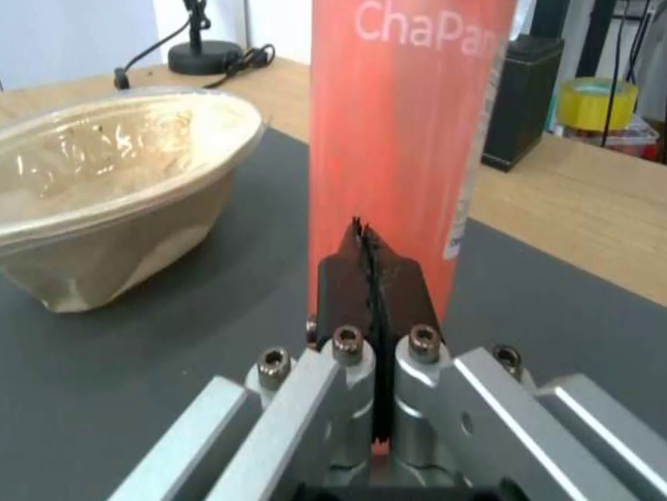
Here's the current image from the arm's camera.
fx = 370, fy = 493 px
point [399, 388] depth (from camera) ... 3.6 in.
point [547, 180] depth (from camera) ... 16.1 in.
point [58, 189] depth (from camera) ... 10.2 in.
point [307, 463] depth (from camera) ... 2.8 in.
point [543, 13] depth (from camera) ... 22.6 in.
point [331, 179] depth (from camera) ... 5.9 in.
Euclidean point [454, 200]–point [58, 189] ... 10.7 in.
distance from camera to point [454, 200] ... 5.6 in.
